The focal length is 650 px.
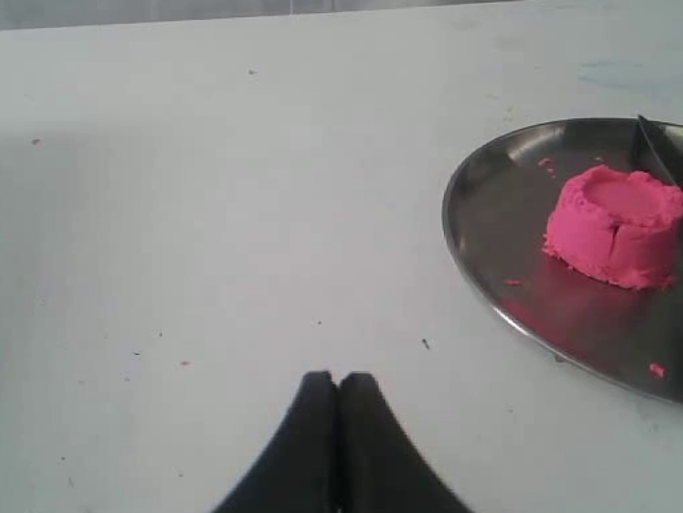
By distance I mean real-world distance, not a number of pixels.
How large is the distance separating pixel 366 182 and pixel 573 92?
229mm

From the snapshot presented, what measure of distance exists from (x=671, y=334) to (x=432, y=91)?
0.296 m

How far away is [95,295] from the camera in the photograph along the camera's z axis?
349 mm

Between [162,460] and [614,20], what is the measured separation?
2.072 feet

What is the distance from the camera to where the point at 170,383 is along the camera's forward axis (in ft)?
0.999

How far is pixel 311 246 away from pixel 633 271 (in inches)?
6.89

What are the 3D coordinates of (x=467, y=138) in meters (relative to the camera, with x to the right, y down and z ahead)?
(0.094, -0.088, 0.490)

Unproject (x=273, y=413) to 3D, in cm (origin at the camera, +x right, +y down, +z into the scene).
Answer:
(-3.1, 7.0, 29.2)

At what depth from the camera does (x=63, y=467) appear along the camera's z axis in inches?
10.59

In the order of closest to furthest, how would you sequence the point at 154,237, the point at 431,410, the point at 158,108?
the point at 431,410 → the point at 154,237 → the point at 158,108

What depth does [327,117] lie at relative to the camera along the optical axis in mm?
516

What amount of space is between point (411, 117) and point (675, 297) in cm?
24.0

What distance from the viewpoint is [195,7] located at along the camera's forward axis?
70.6 cm

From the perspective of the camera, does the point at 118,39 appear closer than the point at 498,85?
No

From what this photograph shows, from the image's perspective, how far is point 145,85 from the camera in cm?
55.4

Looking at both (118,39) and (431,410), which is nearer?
(431,410)

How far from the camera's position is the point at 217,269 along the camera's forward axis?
36.8 cm

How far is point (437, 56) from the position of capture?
2.009 ft

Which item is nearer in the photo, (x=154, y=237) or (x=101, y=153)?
(x=154, y=237)

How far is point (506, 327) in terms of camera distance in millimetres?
340

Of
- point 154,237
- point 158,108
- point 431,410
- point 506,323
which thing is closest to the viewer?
point 431,410

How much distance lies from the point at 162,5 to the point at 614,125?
0.482 meters

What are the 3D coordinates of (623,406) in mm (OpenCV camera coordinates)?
(128, 68, 303)
